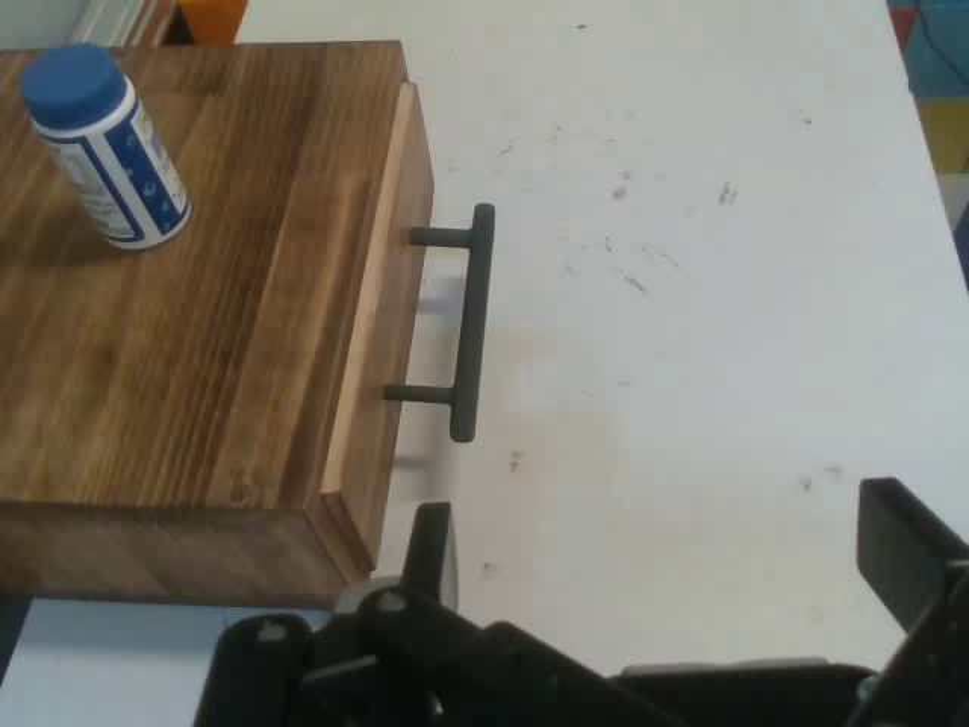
Operator: If the arm must grab whichever item is horizontally nearer the left edge of the image, which does it take, the bottle at (88, 114) or the handle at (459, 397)?
Robot: The bottle.
Operator: If this photo were turned upside down, which would then appear lower in it: the bottle at (88, 114) or the handle?
Robot: The bottle.
Operator: Scanning upward from the bottom edge of the image, which of the handle or the bottle at (88, 114) do you hit first?
Robot: The handle.
Operator: To move the view from the handle over to the bottle at (88, 114), should the camera pan left or right?
Robot: Left.
